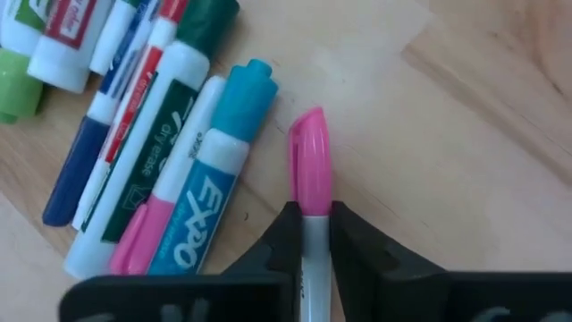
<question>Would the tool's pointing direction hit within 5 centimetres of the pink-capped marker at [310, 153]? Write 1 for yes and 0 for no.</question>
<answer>1</answer>
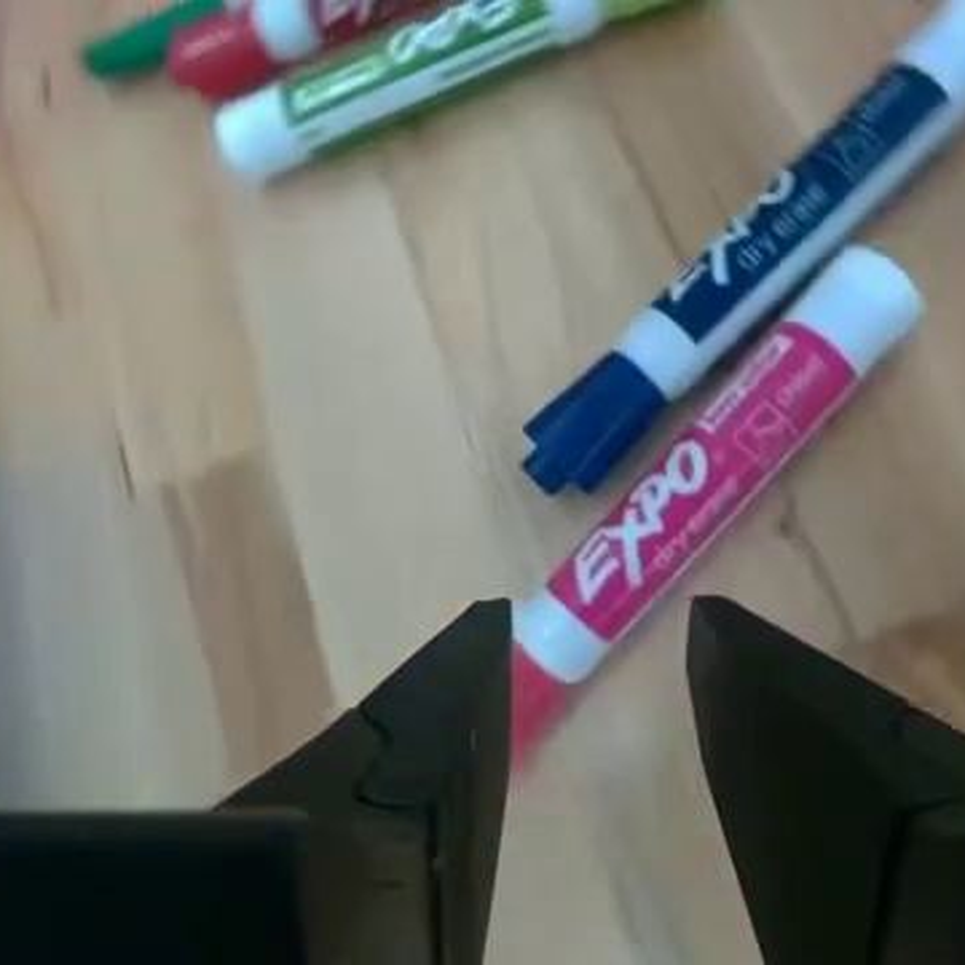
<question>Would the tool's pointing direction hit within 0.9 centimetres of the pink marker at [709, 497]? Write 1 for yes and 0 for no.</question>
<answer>0</answer>
